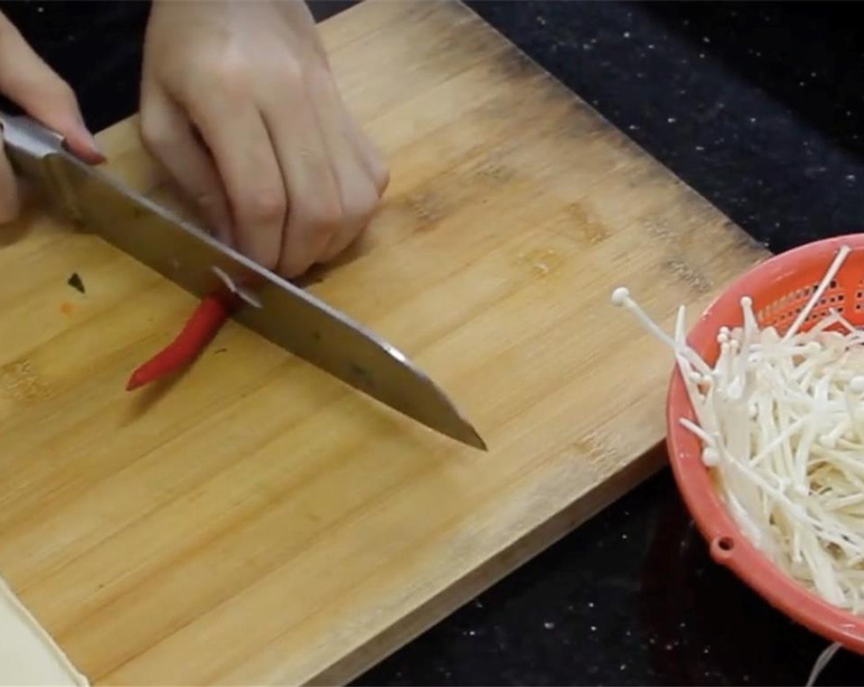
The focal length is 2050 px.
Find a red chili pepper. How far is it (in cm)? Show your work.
Position in the image: (186, 340)
Edge pixels: (127, 391), (235, 295)
Size in pixels = sqrt((235 - 127)**2 + (391 - 295)**2) = 144 px
Physical size ~ 5.0 cm
Depth = focal length * physical size / size in pixels = 2050 * 5.0 / 144 = 71.2 cm
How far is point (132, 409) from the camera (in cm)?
70.2
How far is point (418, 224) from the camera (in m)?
0.75
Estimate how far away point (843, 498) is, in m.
0.64
